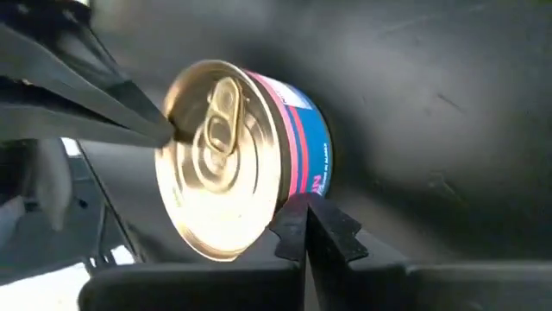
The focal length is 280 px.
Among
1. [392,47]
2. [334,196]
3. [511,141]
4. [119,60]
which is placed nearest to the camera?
[511,141]

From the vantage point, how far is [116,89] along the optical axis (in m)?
0.13

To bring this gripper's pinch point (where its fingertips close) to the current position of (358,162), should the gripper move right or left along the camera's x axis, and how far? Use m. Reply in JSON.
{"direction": "right", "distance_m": 0.024}

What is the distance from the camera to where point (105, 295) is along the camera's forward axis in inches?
1.40

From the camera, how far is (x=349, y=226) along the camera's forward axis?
0.07 metres

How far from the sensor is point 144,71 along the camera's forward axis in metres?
0.24

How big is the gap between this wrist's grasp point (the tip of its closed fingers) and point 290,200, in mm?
17

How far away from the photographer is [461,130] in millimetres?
100

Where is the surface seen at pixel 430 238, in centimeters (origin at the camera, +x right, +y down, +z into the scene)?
(5.8, 3.2, 10.9)

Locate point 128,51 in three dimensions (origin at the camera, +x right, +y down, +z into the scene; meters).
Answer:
(-0.144, -0.098, 0.262)

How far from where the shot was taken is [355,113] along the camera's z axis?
0.12 metres

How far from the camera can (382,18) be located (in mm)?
115

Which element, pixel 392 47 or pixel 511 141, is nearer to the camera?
pixel 511 141

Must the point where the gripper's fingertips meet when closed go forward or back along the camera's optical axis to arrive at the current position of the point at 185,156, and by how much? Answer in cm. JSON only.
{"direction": "forward", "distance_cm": 3.6}

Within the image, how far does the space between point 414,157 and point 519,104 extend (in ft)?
0.12

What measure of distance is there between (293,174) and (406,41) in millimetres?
68

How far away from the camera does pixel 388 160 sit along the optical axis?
0.386ft

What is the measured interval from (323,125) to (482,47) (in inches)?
2.57

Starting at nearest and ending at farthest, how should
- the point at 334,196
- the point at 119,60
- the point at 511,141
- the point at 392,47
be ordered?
the point at 511,141
the point at 392,47
the point at 334,196
the point at 119,60

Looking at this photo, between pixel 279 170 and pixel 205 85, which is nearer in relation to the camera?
pixel 279 170

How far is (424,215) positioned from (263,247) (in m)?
0.08

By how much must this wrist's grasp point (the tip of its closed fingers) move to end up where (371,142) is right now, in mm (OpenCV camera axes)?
(28, -24, 13)

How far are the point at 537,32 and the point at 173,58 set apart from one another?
0.21 meters

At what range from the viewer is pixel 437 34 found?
10.3 centimetres

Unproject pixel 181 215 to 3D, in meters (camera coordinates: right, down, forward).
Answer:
(-0.053, 0.031, 0.147)

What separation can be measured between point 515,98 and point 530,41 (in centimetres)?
1.8

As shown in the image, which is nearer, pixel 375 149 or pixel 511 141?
pixel 511 141
